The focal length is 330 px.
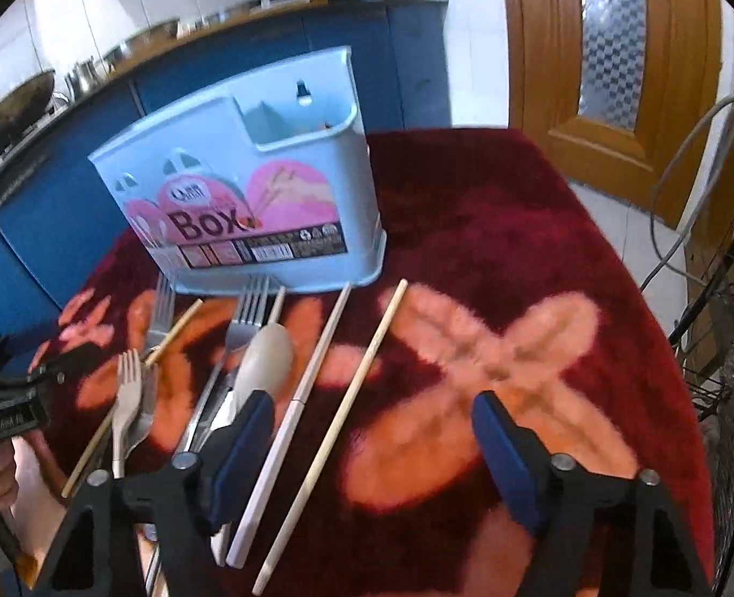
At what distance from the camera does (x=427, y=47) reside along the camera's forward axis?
3.460ft

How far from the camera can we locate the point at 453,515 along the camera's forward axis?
111 millimetres

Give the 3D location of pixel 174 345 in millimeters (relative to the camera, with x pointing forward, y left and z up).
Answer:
(208, 138, -33)

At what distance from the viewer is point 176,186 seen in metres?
0.167

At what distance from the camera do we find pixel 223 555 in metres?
0.106

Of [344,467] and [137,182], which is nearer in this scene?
[344,467]

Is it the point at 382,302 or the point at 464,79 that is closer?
the point at 382,302

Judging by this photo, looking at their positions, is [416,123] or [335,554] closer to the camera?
[335,554]

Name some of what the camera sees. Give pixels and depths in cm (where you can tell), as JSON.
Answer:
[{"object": "beige spoon", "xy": [266, 360], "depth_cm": 16.1}, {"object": "wooden door", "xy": [613, 42]}, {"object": "wire fan", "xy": [725, 345]}]

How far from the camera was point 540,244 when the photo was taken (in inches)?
8.68

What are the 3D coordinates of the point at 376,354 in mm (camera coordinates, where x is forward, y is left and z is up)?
(181, -5, -31)

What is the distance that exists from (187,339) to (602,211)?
1.459 metres

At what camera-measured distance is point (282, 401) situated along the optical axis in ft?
0.547

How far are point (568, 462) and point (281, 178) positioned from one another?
0.572ft

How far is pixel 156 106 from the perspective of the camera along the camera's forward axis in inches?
19.55

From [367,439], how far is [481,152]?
0.323m

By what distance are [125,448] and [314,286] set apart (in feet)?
0.559

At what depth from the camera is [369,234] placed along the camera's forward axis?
0.680ft
